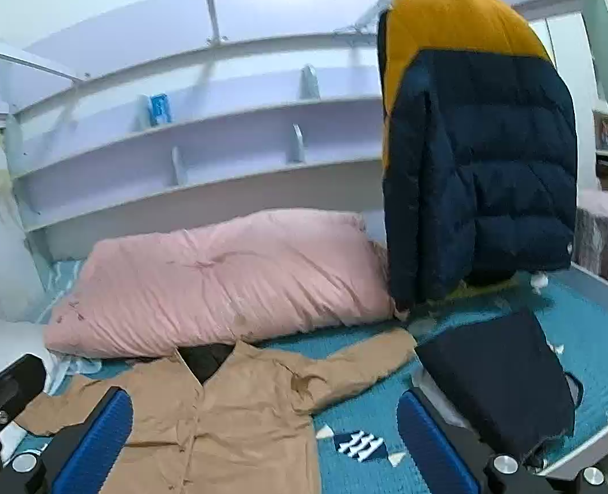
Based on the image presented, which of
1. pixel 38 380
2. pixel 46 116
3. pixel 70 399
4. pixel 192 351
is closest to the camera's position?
pixel 38 380

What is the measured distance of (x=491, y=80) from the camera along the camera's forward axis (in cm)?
66.7

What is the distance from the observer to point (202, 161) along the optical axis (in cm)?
133.1

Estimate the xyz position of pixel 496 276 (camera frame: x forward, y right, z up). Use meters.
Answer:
(0.977, 0.597, -0.071)

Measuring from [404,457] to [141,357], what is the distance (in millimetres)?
728

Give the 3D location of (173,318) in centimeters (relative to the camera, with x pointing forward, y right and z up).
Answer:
(82.7, -32.4, -17.4)

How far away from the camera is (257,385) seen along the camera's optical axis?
71.9 centimetres

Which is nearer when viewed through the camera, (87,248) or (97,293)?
(97,293)

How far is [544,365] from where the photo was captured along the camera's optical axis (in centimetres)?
53.2

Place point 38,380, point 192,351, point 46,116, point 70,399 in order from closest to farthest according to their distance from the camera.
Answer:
point 38,380
point 70,399
point 192,351
point 46,116

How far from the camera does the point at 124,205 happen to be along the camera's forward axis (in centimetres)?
130.4

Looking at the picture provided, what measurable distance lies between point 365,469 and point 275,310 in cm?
44.0

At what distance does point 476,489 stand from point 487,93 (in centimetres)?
83.2

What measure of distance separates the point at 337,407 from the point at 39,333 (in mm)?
883

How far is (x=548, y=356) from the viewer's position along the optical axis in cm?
55.1

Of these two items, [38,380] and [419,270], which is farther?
[419,270]

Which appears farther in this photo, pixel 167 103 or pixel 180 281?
pixel 167 103

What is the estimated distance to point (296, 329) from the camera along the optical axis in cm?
87.0

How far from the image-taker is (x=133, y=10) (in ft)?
3.593

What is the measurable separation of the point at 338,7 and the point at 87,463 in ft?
5.344

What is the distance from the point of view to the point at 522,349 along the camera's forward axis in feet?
1.866

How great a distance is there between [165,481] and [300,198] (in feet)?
3.775

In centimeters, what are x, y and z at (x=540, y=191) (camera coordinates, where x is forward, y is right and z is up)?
(73.3, 58.9, 15.9)
